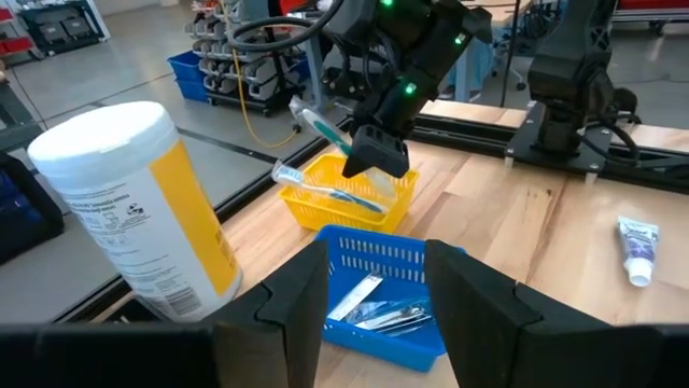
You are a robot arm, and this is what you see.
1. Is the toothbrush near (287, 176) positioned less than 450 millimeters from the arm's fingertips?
Yes.
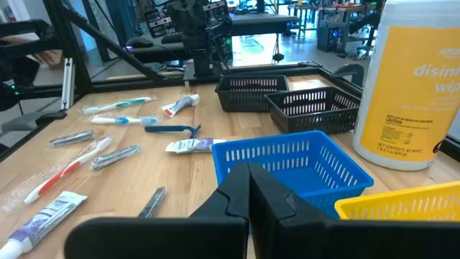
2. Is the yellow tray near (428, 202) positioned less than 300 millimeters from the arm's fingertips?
Yes.
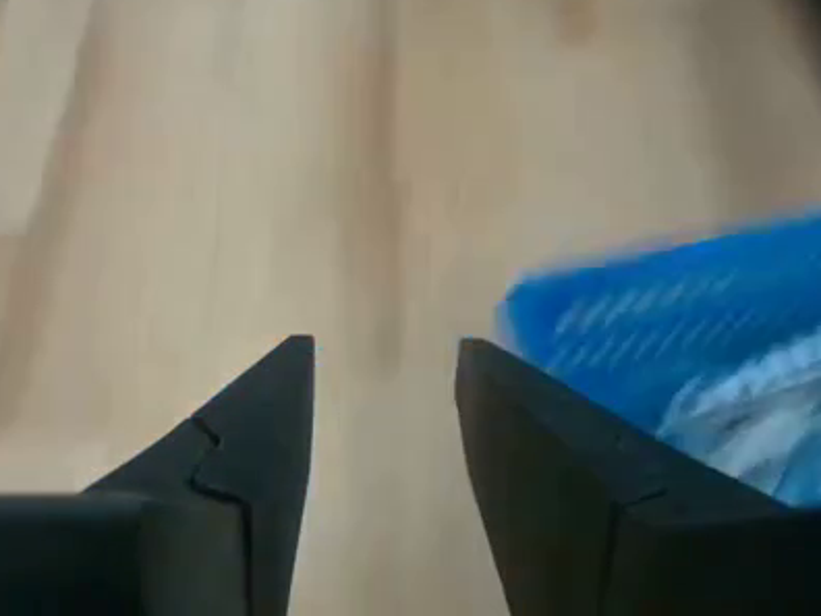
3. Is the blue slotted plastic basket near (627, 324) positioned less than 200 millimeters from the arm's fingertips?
Yes.
